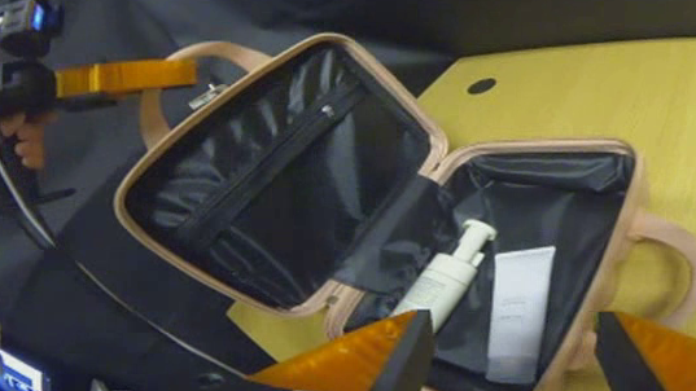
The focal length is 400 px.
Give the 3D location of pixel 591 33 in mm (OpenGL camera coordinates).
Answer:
(368, 309, -493)

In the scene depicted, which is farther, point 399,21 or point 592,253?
point 399,21

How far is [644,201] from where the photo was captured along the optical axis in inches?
10.60

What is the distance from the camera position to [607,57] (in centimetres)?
46.5

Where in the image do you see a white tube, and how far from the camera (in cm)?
[520, 313], 30.7 cm

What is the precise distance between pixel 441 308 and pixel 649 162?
0.281 metres

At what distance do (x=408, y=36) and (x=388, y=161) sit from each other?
0.381m

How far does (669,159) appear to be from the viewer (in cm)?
30.1

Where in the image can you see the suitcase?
(395, 207)

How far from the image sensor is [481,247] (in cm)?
38.7

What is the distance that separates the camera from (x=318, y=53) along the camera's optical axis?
0.437 meters

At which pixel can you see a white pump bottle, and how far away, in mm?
(447,280), 363 mm

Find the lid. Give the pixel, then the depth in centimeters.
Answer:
[275,171], 42.2 centimeters

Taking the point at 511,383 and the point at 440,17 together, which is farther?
the point at 440,17

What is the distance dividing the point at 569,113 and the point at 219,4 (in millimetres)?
637

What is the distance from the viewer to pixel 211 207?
0.396 meters

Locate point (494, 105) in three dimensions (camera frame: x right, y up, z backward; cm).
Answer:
(22.7, 16.5, -58.0)

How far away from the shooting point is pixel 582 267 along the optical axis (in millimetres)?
292

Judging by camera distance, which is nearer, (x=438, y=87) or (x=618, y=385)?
(x=618, y=385)

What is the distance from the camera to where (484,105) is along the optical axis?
0.599m

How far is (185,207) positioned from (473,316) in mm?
317
